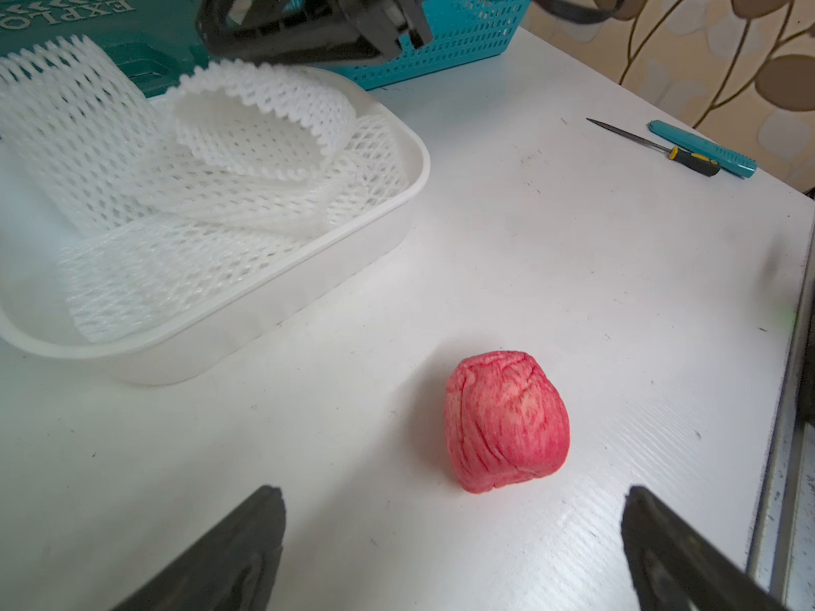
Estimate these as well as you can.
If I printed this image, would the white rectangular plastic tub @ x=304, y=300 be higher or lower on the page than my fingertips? higher
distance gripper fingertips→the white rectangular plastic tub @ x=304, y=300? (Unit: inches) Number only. 7.3
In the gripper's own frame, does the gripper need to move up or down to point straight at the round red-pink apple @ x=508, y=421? down
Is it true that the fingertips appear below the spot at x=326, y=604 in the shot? no
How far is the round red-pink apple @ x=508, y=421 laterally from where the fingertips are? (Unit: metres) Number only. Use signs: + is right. +0.026
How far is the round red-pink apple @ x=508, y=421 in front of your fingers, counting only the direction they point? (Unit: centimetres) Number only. 6.2
